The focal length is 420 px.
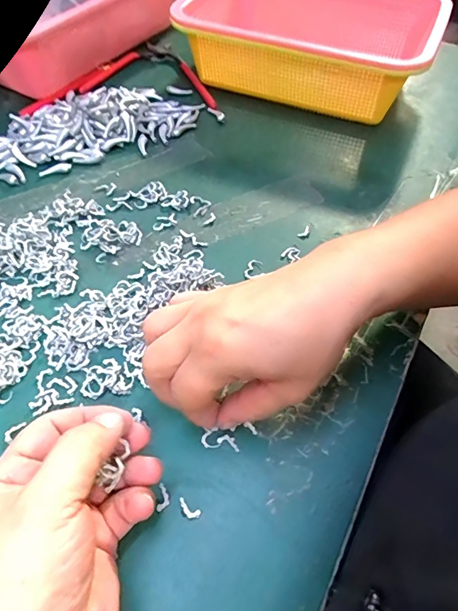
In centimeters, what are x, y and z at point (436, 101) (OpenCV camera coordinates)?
(23.4, -22.9, 46.9)

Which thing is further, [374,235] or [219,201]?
[219,201]

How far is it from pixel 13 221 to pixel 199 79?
0.267 metres

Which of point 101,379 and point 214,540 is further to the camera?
point 101,379

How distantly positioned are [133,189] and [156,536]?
0.929ft

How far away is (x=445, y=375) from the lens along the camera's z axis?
512 mm

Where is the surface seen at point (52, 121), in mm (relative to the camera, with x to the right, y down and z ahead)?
(-175, -182, 413)

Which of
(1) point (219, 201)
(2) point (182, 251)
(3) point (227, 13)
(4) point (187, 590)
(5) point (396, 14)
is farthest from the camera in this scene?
(3) point (227, 13)

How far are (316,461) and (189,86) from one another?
0.426 metres

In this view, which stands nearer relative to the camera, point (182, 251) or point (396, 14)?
point (182, 251)

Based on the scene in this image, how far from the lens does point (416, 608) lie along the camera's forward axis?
0.151 metres

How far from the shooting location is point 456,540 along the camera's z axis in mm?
160

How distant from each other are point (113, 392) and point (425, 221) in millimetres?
212

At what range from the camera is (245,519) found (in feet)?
0.738

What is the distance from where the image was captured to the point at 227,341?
7.65 inches

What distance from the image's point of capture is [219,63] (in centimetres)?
44.2

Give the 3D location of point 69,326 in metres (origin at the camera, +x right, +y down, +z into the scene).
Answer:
(-0.109, 0.014, 0.286)

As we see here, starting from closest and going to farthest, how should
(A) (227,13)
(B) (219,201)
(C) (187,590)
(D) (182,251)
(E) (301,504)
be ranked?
(C) (187,590), (E) (301,504), (D) (182,251), (B) (219,201), (A) (227,13)

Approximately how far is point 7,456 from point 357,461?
0.609ft

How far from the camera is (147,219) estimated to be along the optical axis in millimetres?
358

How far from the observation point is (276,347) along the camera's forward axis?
0.194 m

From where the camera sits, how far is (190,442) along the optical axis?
249 mm

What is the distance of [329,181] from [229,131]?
0.126m
